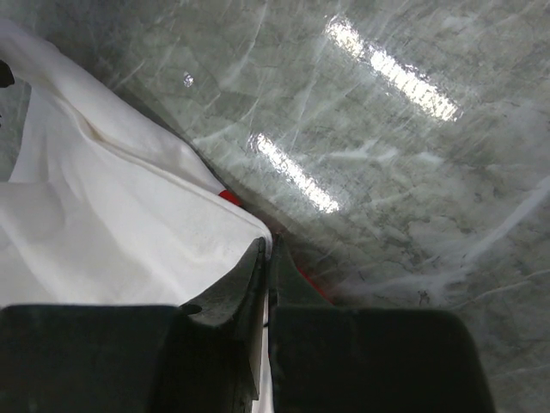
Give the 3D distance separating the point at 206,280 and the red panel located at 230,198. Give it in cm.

4.4 cm

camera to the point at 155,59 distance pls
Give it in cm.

17.7 cm

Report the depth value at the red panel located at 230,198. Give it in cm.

16.0 cm

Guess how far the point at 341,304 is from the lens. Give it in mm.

146 mm

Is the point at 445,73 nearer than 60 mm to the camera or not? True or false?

False

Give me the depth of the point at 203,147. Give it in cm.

17.0 cm

